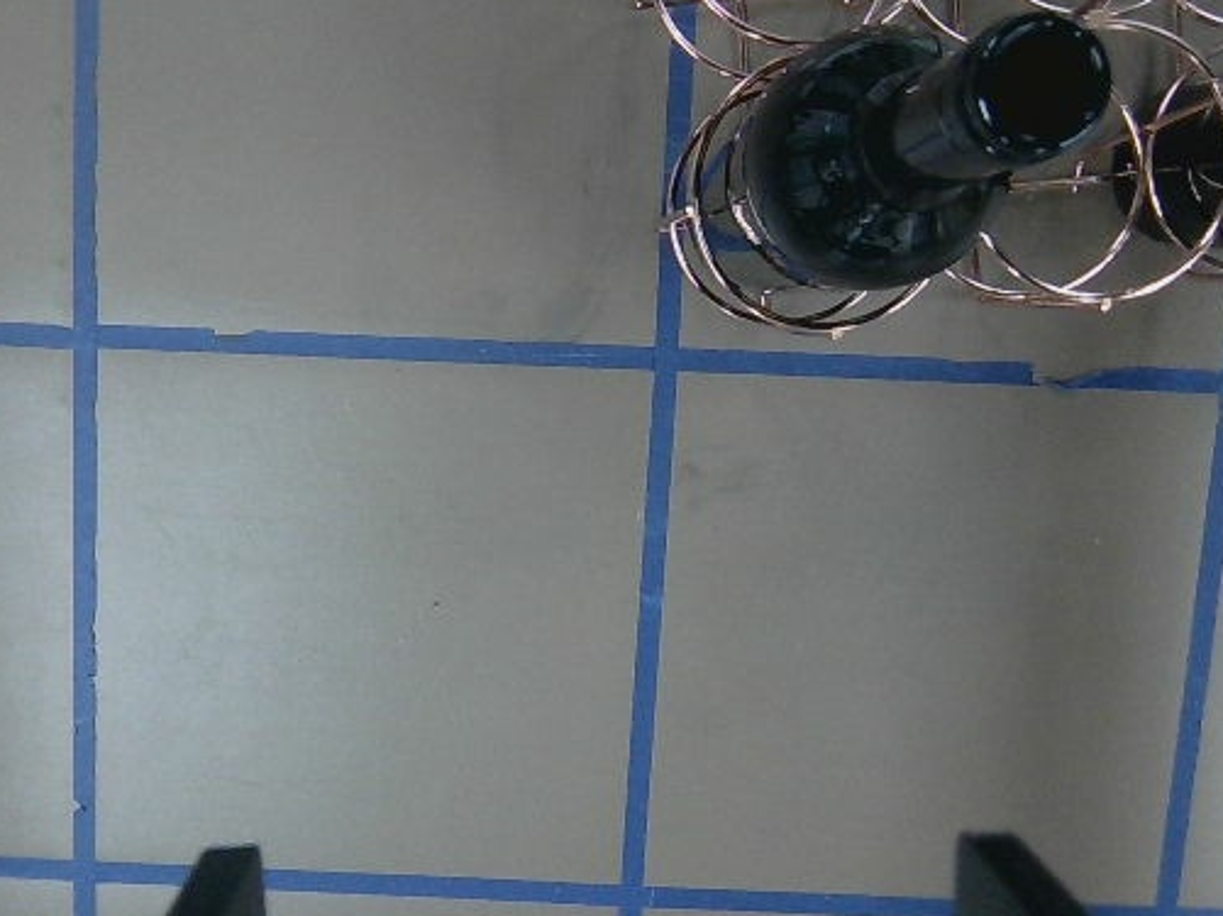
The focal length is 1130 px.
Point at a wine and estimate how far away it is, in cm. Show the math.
Pixel: (880, 152)
Endpoints: (914, 33), (935, 272)
Span in pixels = sqrt((935 - 914)^2 + (272 - 33)^2) = 240 px
Physical span: about 6.3 cm
Depth = focal length * physical span / span in pixels = 1130 * 6.3 / 240 = 29.7 cm
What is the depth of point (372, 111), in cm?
46.3
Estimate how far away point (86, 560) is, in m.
0.488
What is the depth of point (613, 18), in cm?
45.7
